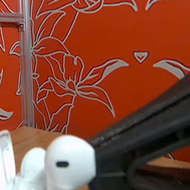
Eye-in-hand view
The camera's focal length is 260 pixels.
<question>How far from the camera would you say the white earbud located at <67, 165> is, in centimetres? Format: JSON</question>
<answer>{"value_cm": 8.2}</answer>
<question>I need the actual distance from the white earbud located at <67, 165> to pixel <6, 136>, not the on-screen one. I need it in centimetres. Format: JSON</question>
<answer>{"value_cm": 2.7}</answer>
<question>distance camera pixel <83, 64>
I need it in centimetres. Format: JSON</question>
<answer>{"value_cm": 91.1}</answer>
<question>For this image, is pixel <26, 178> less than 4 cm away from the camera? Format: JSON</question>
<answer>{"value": false}</answer>
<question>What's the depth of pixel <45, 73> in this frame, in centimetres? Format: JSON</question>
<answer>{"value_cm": 98.7}</answer>
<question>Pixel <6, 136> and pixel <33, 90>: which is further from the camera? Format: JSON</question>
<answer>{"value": "pixel <33, 90>"}</answer>
